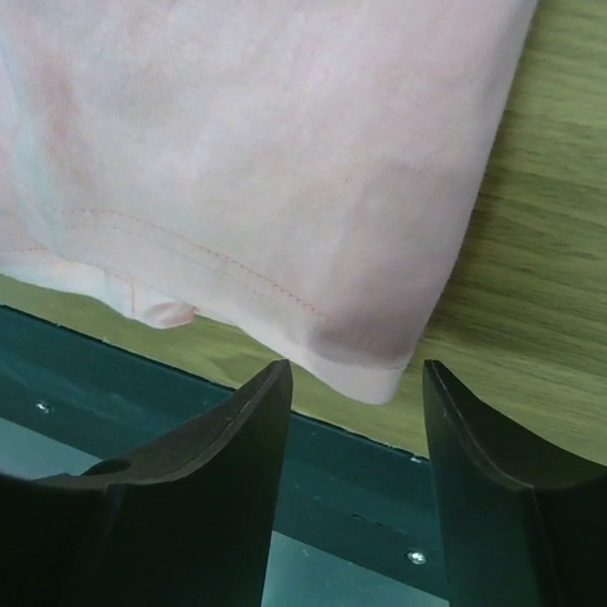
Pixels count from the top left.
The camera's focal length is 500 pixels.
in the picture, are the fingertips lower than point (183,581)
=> No.
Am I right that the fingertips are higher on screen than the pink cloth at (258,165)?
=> No.
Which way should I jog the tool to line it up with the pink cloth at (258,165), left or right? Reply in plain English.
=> It's left for the pink cloth.
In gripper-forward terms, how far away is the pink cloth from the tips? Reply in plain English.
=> Around 33 millimeters forward.
